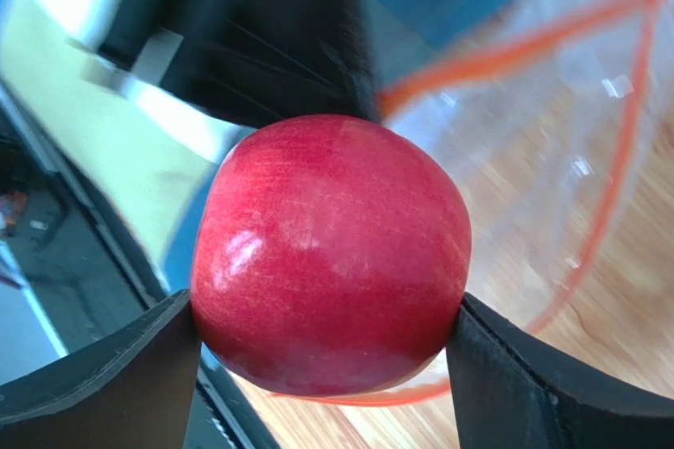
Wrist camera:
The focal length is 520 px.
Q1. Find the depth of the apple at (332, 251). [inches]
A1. 4.5in

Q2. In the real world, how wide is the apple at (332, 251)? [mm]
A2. 67mm

